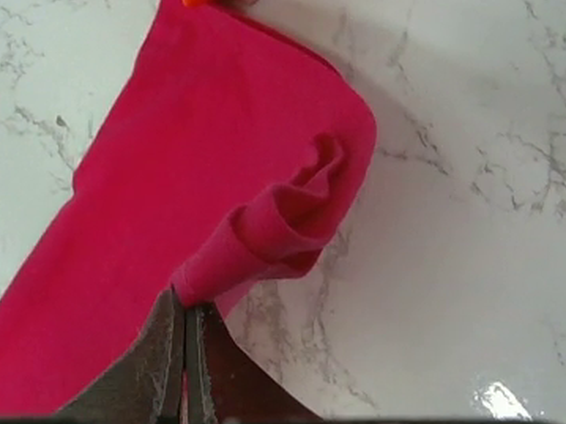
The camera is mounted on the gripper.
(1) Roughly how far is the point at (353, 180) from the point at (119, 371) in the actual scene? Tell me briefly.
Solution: roughly 19 centimetres
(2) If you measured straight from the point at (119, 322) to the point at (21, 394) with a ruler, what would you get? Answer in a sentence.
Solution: My estimate is 14 centimetres.
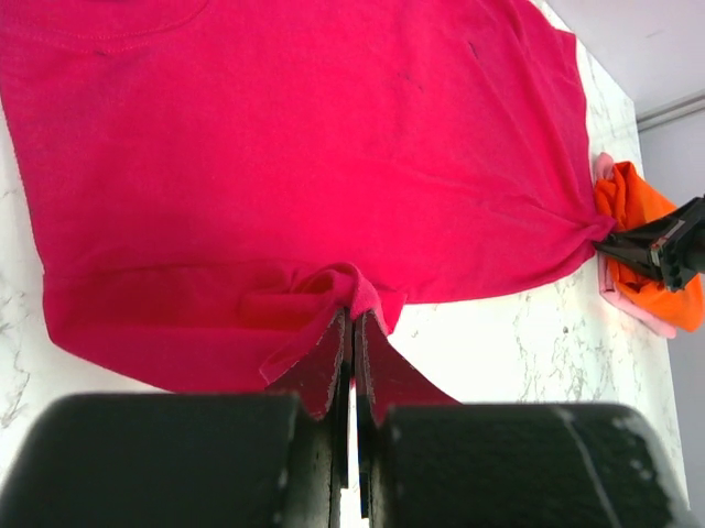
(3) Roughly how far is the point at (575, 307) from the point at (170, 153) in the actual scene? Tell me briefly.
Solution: roughly 46 centimetres
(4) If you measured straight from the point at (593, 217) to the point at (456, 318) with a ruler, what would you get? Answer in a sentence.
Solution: My estimate is 30 centimetres.
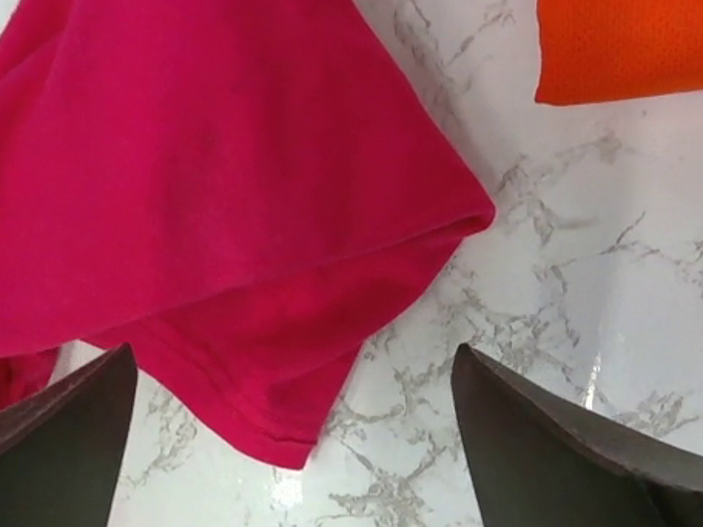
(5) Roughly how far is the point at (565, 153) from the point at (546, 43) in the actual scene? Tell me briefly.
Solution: roughly 5 centimetres
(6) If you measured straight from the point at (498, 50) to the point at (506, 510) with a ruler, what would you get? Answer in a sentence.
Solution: My estimate is 14 centimetres.
